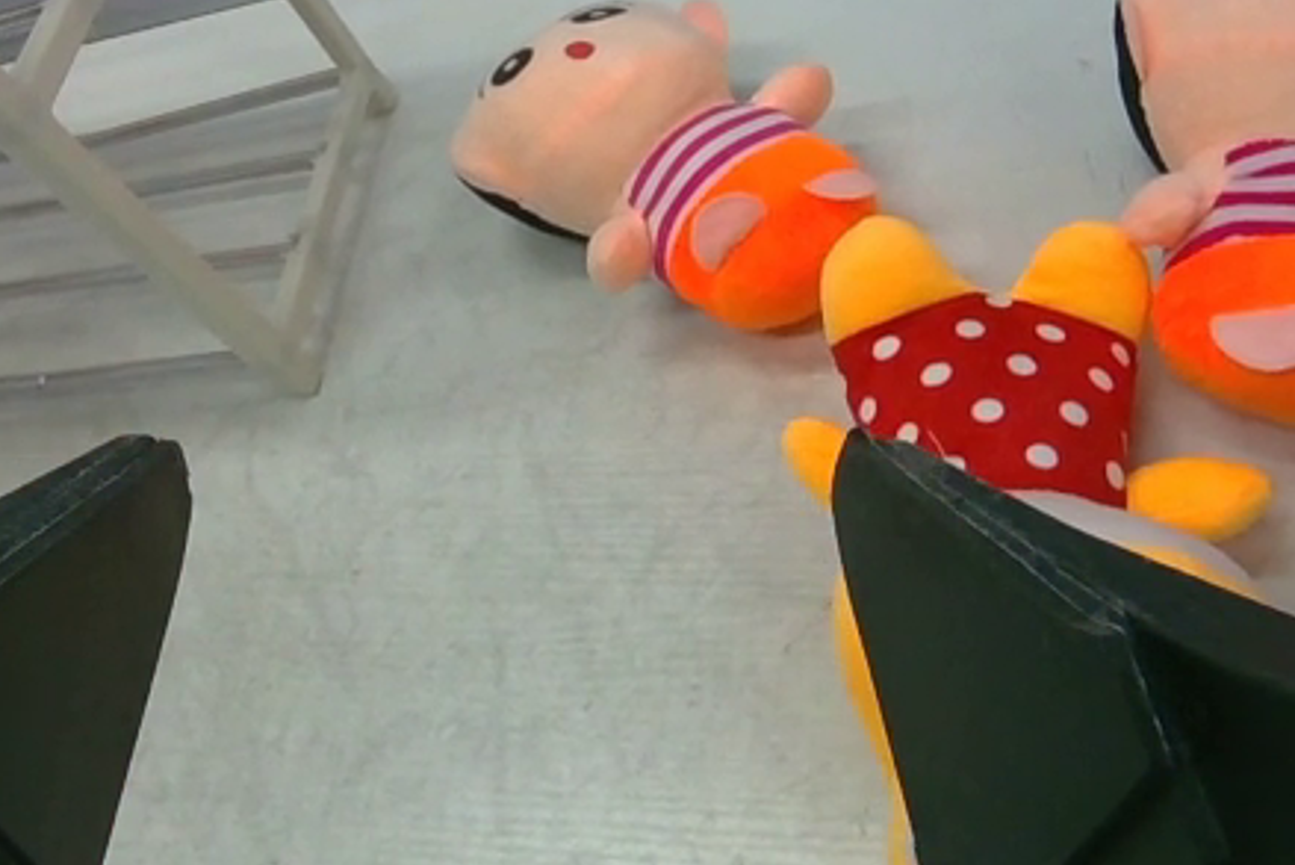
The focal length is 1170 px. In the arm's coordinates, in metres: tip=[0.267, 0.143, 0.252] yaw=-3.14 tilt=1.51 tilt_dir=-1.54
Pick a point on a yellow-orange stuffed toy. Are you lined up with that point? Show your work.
Yellow-orange stuffed toy: pixel (1010, 385)
Going straight down, the gripper lands at: (860, 841)
Error right in the image ≈ 0.072 m
Error up in the image ≈ 0.105 m
Image right, in the arm's axes = (cos(yaw), sin(yaw)) = (cos(-3.14), sin(-3.14)) = (-1.000, -0.002)
Image up, in the arm's axes = (-sin(yaw), cos(yaw)) = (0.002, -1.000)
Move = error right · image right + error up · image up = 0.072 · (-1.000, -0.002) + 0.105 · (0.002, -1.000) = (-0.072, -0.105) m
Goal = tip + move = (0.267, 0.143) + (-0.072, -0.105) = (0.195, 0.038) m
Length of the move = √((-0.072)² + (-0.105)²) = 0.127 m
Lined up (within 0.02 m)? 0.127 ≥ 0.02, so no
